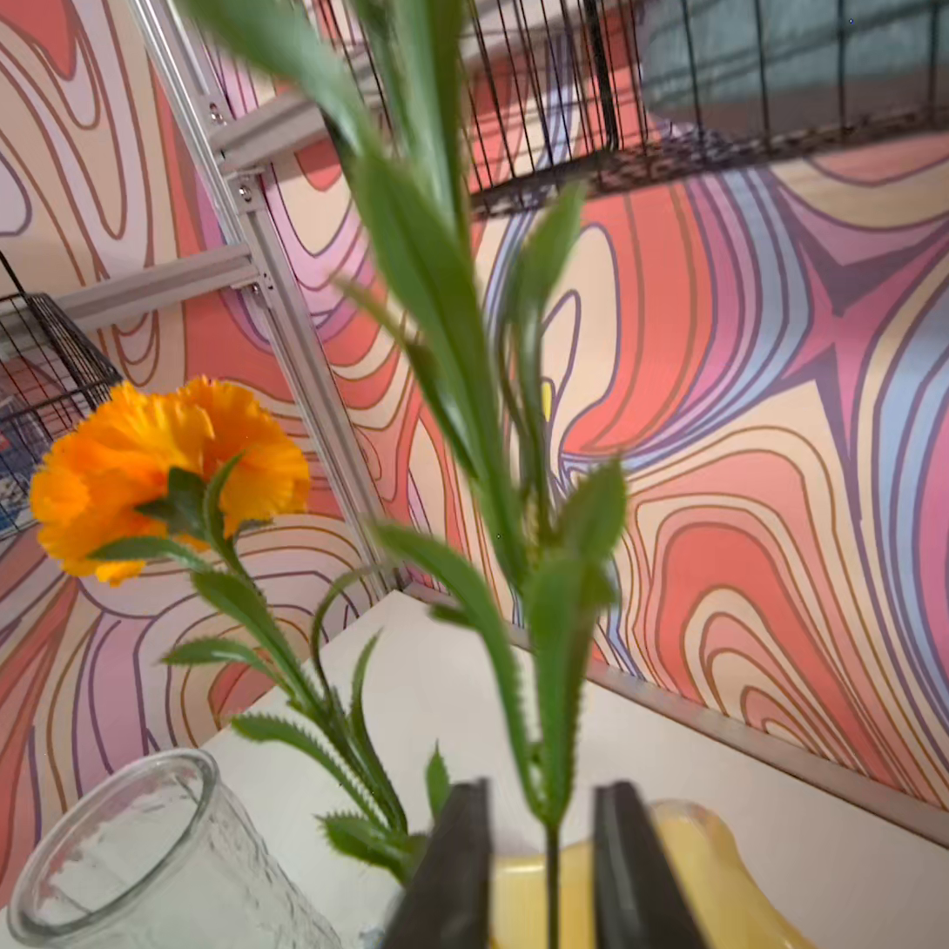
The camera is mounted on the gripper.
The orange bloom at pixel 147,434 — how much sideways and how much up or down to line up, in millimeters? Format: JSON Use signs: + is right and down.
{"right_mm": -118, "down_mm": -24}
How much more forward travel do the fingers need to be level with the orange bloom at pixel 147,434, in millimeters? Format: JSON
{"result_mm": 93}
